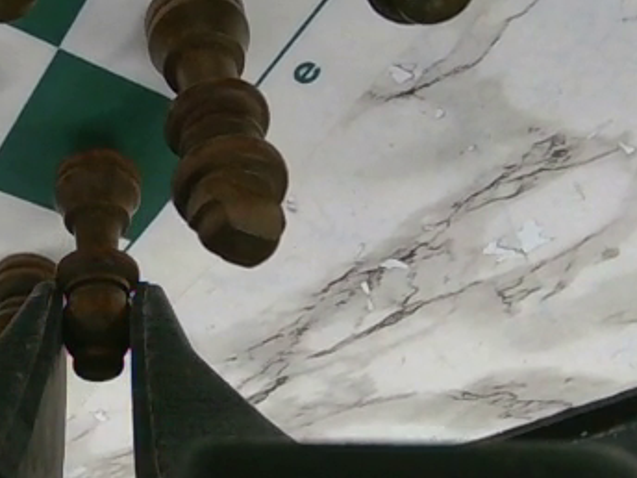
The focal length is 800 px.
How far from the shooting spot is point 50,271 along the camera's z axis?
0.172m

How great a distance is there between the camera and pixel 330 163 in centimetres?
17.3

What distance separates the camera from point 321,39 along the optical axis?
149 millimetres

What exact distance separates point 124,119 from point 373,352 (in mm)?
107

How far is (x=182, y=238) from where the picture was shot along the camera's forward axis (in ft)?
0.583

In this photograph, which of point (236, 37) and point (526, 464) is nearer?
point (526, 464)

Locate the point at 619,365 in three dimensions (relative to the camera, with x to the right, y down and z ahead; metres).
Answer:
(0.084, 0.036, 0.257)

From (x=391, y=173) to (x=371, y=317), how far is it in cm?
5.1

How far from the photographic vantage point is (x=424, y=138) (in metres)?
0.174

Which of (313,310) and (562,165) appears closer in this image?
(562,165)

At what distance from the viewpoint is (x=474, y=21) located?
15.5cm

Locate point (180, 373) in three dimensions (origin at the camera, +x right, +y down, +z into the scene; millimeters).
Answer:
(-17, 17, 99)

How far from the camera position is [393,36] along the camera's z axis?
0.152 metres

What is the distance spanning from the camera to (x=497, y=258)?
0.209 m

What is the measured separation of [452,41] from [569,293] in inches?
3.69

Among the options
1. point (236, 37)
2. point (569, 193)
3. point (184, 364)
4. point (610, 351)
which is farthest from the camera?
point (610, 351)

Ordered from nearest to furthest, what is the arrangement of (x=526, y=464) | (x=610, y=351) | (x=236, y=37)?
(x=526, y=464) < (x=236, y=37) < (x=610, y=351)

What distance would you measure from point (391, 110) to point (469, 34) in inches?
0.81

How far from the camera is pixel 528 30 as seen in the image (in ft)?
0.523

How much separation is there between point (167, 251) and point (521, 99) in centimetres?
8.0

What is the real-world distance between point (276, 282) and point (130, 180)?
57 mm

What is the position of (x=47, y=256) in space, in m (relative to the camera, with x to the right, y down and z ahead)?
(-0.061, 0.004, 0.174)

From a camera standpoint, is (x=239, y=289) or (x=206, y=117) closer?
(x=206, y=117)
